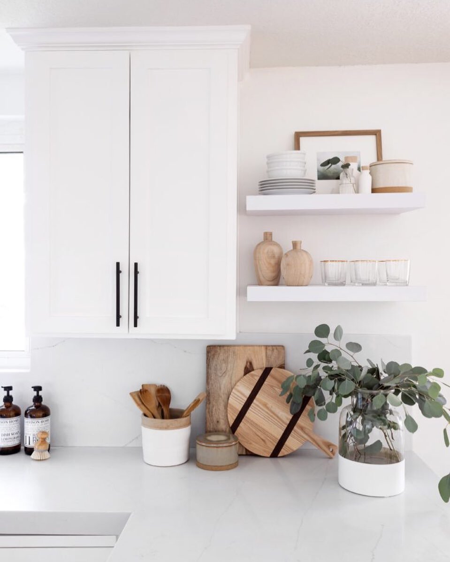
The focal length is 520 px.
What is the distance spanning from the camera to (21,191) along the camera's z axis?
2.30m

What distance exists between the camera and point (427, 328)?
2.06 meters

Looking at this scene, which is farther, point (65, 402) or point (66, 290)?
point (65, 402)

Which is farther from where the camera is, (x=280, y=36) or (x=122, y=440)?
(x=122, y=440)

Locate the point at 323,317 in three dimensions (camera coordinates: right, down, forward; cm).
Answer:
(40, 15, 208)

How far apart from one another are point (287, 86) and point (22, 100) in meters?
1.11

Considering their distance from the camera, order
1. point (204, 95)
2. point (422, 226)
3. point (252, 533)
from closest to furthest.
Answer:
point (252, 533)
point (204, 95)
point (422, 226)

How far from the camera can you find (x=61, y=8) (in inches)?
63.2

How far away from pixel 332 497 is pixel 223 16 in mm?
1558

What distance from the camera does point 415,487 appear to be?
5.49ft

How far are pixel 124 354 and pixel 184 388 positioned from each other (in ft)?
0.92

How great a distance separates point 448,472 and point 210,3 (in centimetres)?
192

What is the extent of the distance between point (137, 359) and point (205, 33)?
1242mm

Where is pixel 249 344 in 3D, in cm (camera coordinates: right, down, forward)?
(10, 25, 208)

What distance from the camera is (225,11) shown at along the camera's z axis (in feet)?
5.32

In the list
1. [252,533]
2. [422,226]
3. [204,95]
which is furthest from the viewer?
[422,226]

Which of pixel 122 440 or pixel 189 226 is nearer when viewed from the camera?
pixel 189 226

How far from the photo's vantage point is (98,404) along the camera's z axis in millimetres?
2105

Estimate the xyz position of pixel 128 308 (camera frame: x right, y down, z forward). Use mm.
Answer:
(-328, 93, 1758)

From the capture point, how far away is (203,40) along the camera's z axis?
1.73 meters

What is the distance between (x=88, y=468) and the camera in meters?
1.85

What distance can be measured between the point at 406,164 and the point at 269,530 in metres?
1.29

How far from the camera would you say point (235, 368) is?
2021 mm
